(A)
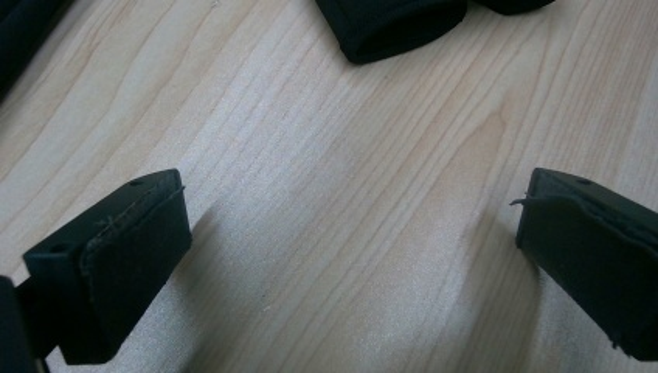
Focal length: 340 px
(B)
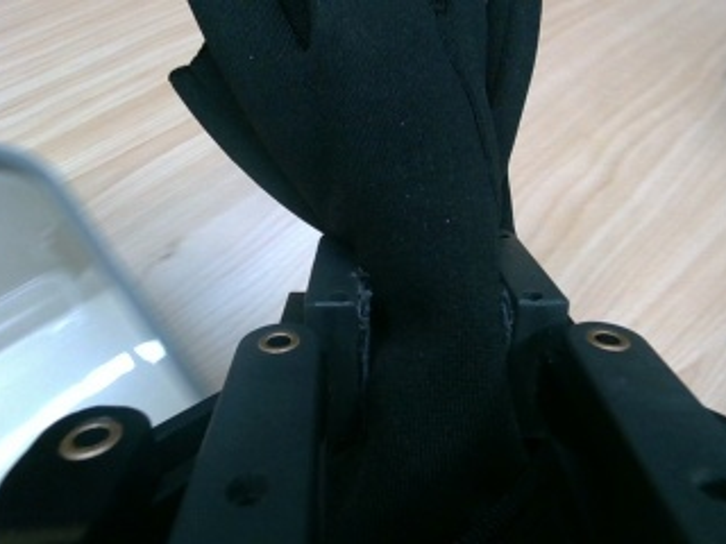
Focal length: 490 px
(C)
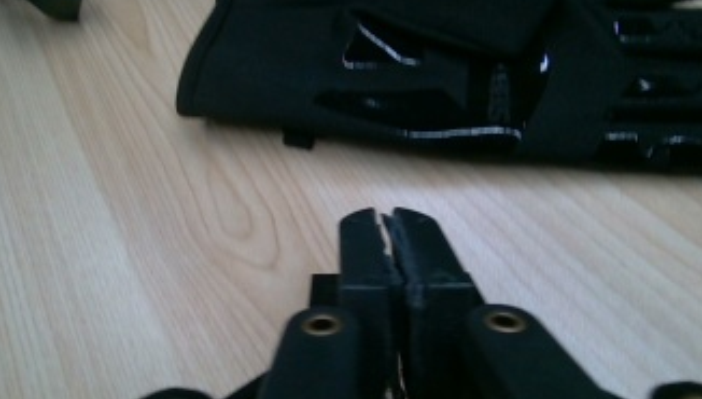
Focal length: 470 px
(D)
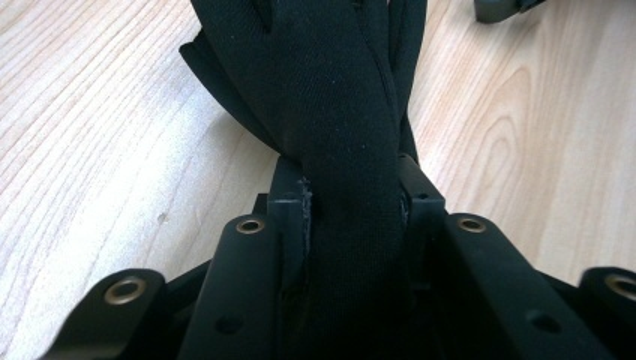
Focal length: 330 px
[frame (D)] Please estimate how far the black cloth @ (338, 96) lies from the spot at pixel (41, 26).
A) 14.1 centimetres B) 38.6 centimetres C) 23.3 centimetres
A
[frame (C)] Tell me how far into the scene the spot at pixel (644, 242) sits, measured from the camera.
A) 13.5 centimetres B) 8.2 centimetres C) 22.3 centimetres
A
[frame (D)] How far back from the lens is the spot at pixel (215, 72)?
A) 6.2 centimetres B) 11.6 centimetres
B
